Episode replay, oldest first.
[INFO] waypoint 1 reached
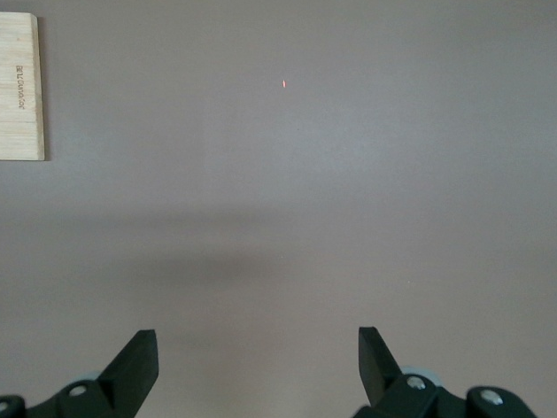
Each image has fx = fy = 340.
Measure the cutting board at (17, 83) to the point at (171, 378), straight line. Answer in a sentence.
The straight-line distance between the cutting board at (17, 83) and the point at (171, 378) is 57.2 centimetres.

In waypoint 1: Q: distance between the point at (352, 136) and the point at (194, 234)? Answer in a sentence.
The straight-line distance between the point at (352, 136) and the point at (194, 234) is 32.1 centimetres.

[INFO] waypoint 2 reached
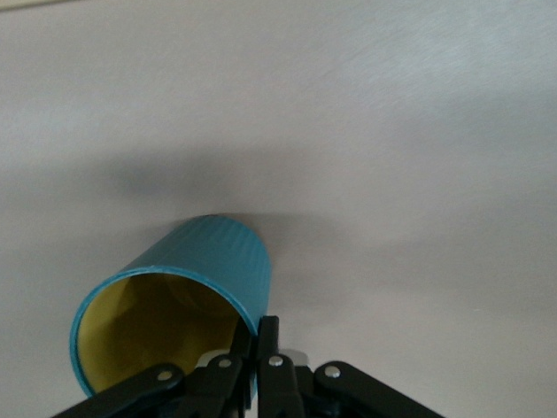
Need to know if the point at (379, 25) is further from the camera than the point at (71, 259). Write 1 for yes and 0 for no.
0

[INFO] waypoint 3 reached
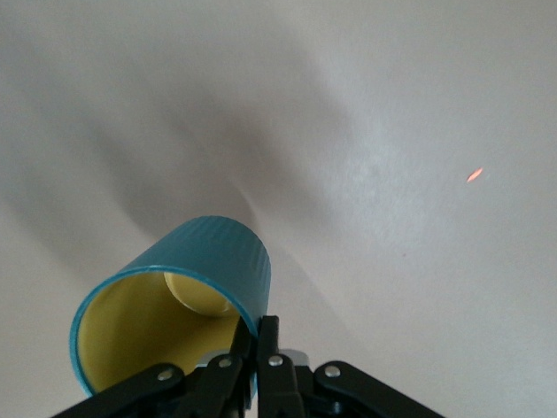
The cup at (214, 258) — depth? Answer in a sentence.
Looking through the camera, the cup at (214, 258) is about 15.4 centimetres away.

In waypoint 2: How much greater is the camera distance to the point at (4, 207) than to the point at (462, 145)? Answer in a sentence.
The extra depth of the point at (4, 207) over the point at (462, 145) is 3.0 centimetres.

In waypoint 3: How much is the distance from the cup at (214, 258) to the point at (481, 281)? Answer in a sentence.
The Euclidean distance from the cup at (214, 258) to the point at (481, 281) measures 21.4 centimetres.

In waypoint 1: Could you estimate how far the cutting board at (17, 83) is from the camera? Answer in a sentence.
In camera coordinates, the cutting board at (17, 83) has a depth of 55.9 centimetres.

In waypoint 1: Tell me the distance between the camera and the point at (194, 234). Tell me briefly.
The point at (194, 234) sits 60.2 centimetres from the camera.

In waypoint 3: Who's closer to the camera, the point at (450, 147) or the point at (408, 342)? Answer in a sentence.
Of the point at (450, 147) and the point at (408, 342), the shallower in depth is the point at (450, 147).

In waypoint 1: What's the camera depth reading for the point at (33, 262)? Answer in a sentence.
In camera coordinates, the point at (33, 262) has a depth of 61.1 centimetres.

